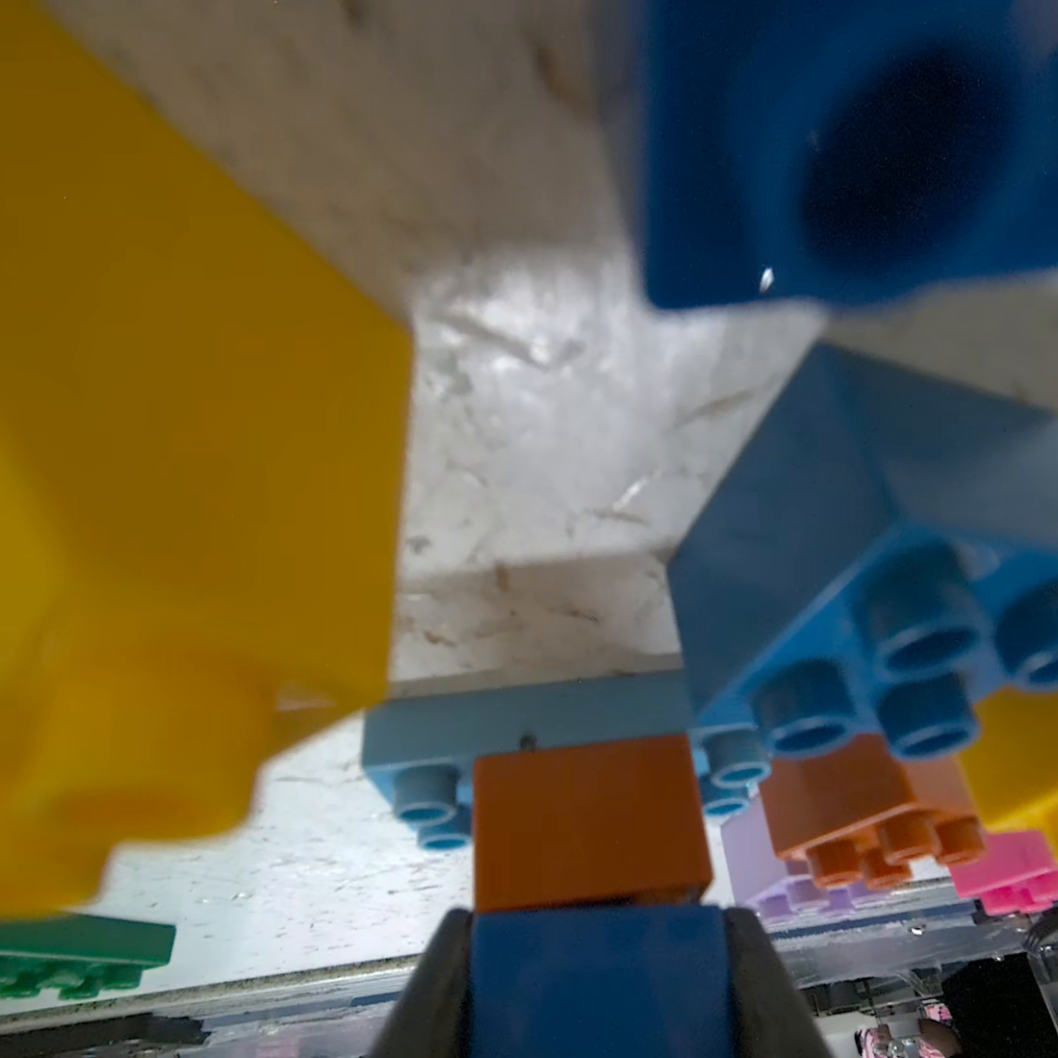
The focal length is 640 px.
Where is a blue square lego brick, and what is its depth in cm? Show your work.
Position in the image: (600, 989)
Endpoints: (470, 1017), (730, 1003)
Size in the image = √((730 − 470)² + (1017 − 1003)²) = 260 px
Real size ≈ 3.0 cm
Distance = focal length × real size ÷ size in the image = 640 × 3.0 ÷ 260 = 7.4 cm
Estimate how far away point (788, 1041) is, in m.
0.07
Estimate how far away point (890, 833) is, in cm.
11.4
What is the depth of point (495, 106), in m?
0.04
